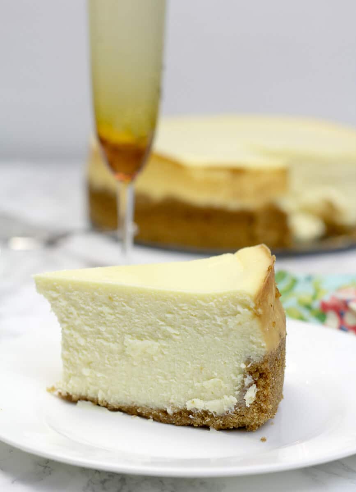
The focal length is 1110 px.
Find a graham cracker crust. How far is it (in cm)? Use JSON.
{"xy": [230, 420], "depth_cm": 49.6}
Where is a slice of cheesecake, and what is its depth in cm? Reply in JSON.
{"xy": [175, 337], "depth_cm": 50.1}
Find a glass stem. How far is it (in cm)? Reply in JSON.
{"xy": [125, 218], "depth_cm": 74.3}
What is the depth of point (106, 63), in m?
0.678
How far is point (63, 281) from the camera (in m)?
0.511
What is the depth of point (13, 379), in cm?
51.3
